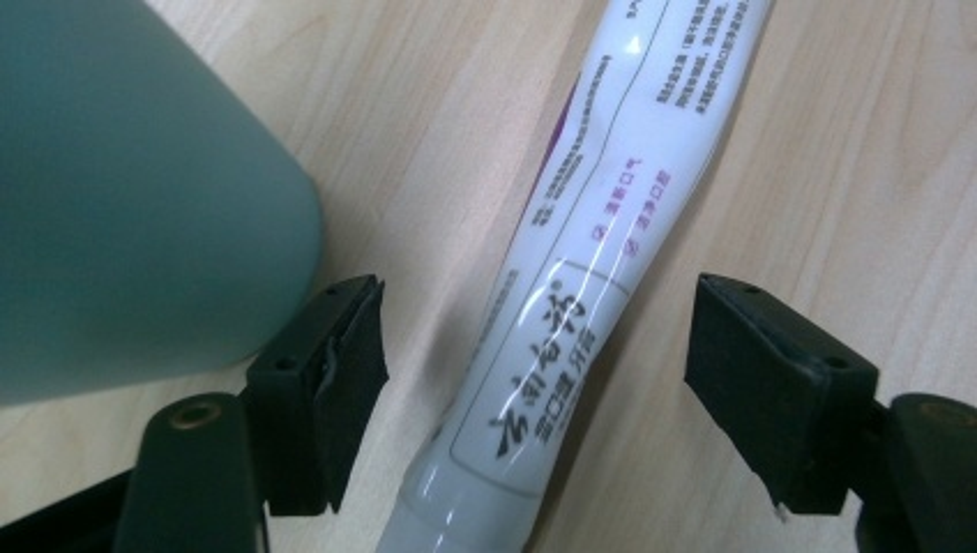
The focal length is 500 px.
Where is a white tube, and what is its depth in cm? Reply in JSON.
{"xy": [577, 286], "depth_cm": 10.0}
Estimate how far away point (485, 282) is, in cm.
13.4
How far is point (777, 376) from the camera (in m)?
0.072
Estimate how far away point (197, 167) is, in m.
0.082
